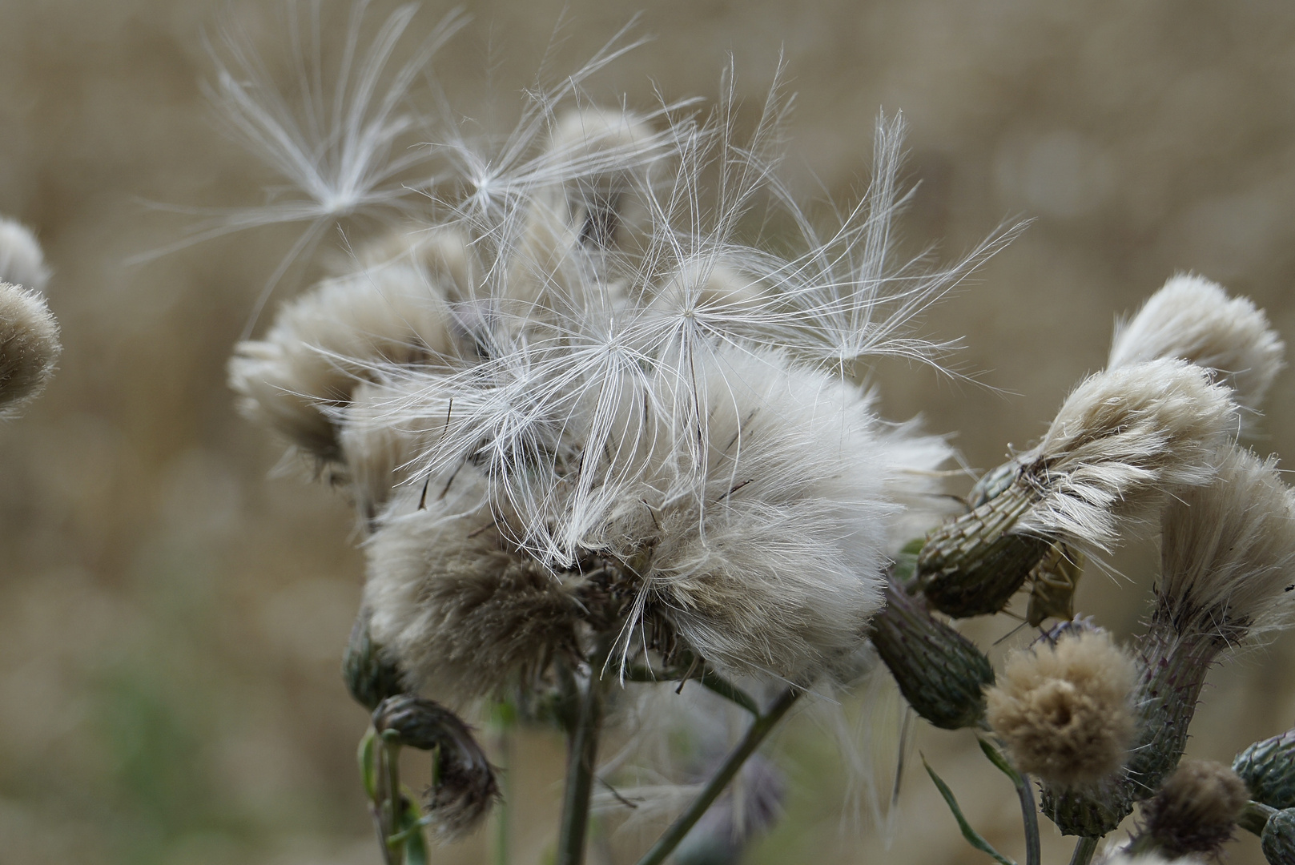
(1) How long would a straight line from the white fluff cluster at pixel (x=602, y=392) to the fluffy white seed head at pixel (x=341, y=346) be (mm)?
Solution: approximately 30 millimetres
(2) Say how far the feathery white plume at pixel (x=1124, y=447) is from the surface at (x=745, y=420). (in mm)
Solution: approximately 33 millimetres
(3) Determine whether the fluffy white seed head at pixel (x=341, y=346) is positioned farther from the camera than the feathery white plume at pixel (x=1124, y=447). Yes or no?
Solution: yes
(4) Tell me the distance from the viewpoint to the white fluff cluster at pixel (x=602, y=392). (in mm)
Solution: approximately 118 millimetres
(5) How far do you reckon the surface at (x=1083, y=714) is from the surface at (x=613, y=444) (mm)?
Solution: approximately 48 millimetres
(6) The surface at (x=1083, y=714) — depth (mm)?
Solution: approximately 89 millimetres
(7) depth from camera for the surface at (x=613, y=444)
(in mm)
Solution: approximately 116 millimetres
